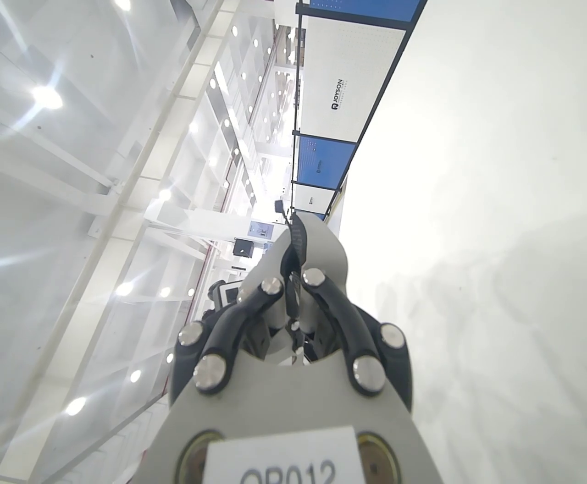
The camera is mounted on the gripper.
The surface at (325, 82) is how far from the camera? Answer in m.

1.87 metres.

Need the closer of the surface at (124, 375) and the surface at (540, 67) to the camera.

The surface at (540, 67).

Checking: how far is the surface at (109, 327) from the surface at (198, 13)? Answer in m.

5.71 metres.

